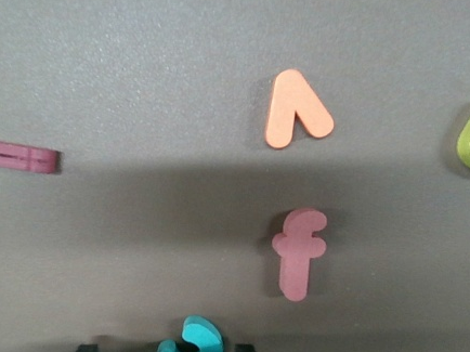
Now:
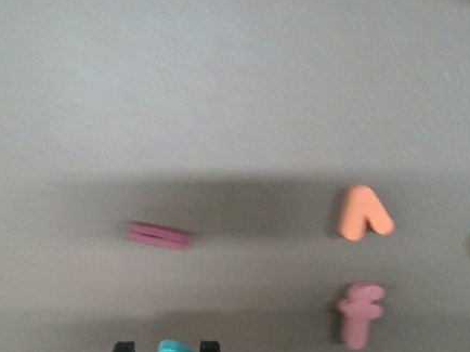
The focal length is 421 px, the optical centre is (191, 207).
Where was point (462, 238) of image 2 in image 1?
[432, 140]
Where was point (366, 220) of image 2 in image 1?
[298, 119]
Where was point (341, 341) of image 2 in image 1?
[278, 292]
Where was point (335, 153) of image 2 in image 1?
[248, 26]
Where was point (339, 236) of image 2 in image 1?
[263, 144]
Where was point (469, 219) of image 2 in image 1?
[440, 112]
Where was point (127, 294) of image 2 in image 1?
out of view
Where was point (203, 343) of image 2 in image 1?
on the gripper
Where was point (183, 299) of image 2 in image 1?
[59, 244]
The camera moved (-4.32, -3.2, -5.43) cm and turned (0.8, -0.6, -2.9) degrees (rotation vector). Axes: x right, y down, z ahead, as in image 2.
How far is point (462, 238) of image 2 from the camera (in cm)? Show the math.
Same point in image 1: (432, 140)
Lens distortion: small
With the camera's turn undone = (432, 140) rotated by (-0.8, 0.6, 2.9) degrees = (440, 158)
Shift in y = 158 - 238 = -80 px
Pixels from centre = 158 - 207 = -49 px
Depth = (focal length * move down - pixels from centre * move ahead) / shift = (421 * (-3.2) - (-49) * (-5.43)) / (-80) = (-1347.2 - 266.07) / (-80) = -1613.27 / (-80) = 20.2 cm
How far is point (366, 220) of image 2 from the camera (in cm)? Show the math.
Same point in image 1: (298, 119)
Lens distortion: small
With the camera's turn undone = (298, 119) rotated by (-0.8, 0.6, 2.9) degrees = (307, 131)
Shift in y = 131 - 220 = -89 px
Pixels from centre = 131 - 207 = -76 px
Depth = (focal length * move down - pixels from centre * move ahead) / shift = (421 * (-3.2) - (-76) * (-5.43)) / (-89) = (-1347.2 - 412.68) / (-89) = -1759.88 / (-89) = 19.8 cm
